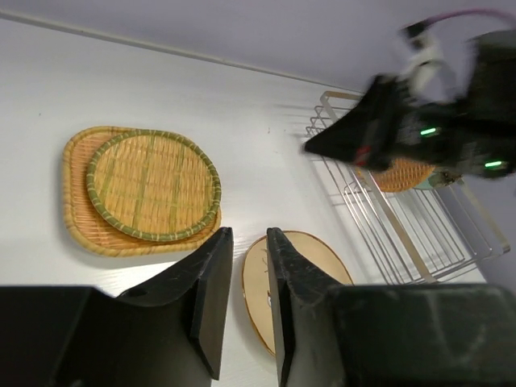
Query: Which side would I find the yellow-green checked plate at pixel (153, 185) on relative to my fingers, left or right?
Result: Left.
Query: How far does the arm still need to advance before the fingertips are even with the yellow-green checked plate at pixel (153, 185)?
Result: Approximately 8.1 in.
